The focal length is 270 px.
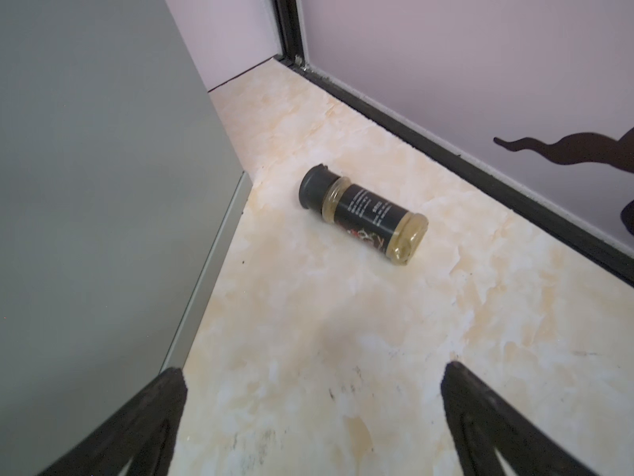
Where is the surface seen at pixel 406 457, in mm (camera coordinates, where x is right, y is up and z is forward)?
(52, -119, 162)

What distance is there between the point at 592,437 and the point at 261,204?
277 millimetres

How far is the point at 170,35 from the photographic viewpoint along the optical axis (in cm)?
16.4

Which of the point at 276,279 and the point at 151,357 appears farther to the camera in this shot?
the point at 276,279

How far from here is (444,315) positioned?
0.20 meters

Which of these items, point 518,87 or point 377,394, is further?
point 518,87

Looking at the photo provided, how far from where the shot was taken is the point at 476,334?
0.19 meters

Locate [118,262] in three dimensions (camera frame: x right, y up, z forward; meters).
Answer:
(-0.110, -0.013, 0.146)

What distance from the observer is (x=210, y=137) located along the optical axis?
215 millimetres

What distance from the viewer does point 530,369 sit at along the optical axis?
0.17 m

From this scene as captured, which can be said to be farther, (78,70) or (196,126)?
(196,126)

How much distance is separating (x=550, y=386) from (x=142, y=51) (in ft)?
1.00

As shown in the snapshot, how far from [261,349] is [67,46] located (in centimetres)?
19.3

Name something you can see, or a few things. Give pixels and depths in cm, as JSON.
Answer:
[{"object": "dark spice jar", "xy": [363, 218], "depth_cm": 20.7}]

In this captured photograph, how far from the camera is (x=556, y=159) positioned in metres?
0.25

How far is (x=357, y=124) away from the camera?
316mm

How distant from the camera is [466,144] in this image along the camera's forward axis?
0.32 m

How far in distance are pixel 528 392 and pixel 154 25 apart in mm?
307
